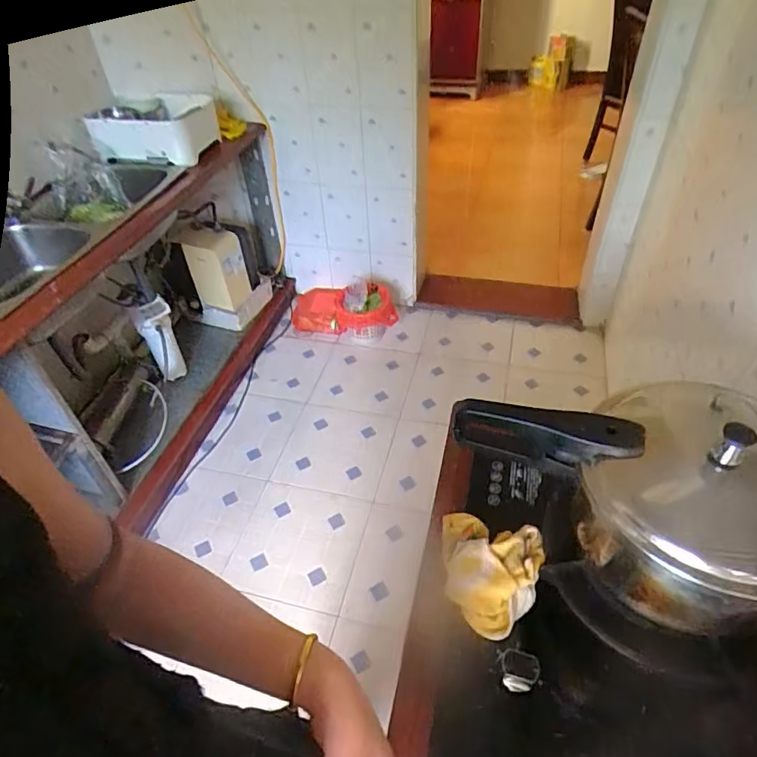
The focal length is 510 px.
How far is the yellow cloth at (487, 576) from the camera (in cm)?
61.0
